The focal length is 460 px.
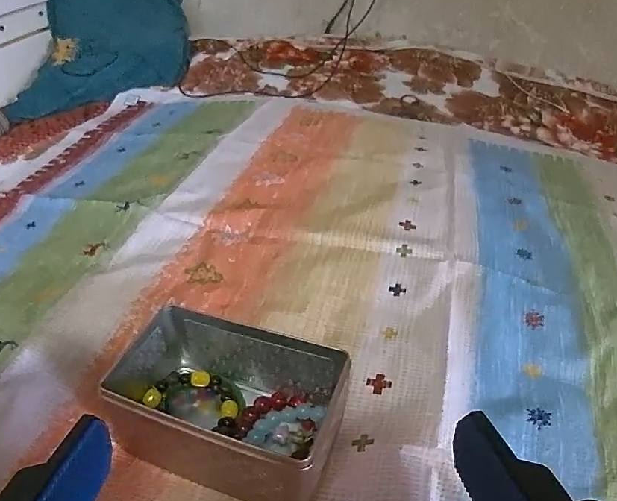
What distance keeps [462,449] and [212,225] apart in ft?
1.479

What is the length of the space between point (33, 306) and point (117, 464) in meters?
0.211

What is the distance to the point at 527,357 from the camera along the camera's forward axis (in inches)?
14.71

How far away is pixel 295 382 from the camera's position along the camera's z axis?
31.9cm

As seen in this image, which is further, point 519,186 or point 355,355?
point 519,186

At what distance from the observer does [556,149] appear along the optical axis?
0.768 m

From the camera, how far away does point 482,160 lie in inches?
27.37

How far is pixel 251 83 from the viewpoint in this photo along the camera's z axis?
3.138 feet

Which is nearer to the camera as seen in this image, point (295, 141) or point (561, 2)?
point (295, 141)

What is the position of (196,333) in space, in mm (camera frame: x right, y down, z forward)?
(-83, 61, 329)

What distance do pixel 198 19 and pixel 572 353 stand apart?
1217mm

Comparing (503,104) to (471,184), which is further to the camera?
(503,104)

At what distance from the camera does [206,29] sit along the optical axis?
117.0 cm

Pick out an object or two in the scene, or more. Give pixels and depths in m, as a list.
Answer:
- open metal tin (172, 454): 0.259 m
- striped cloth (553, 290): 0.442 m

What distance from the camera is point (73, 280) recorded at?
0.434 m

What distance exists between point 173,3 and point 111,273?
3.256 ft

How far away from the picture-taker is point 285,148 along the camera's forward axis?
689 millimetres

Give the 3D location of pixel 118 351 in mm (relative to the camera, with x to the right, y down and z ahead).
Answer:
(-161, 83, 360)
